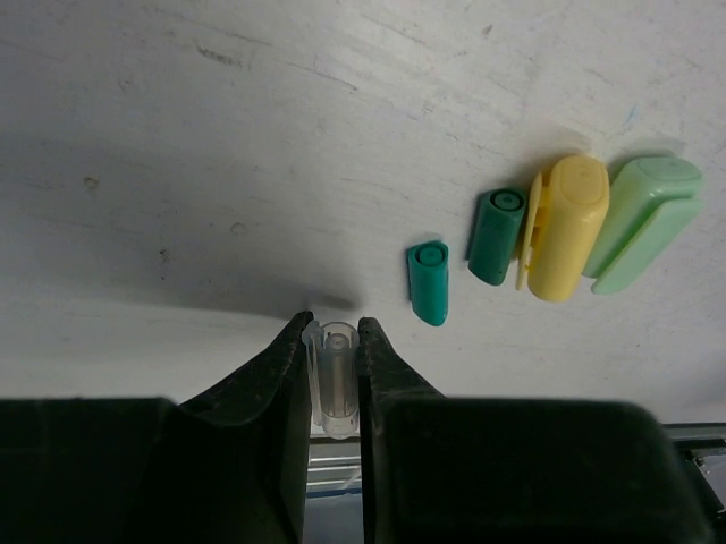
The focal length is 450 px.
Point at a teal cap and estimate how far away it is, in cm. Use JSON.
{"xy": [427, 257], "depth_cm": 13.2}
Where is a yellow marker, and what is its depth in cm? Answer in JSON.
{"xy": [568, 195], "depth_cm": 11.0}
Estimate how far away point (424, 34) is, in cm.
8.8
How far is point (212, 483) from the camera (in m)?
0.051
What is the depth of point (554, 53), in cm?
9.7
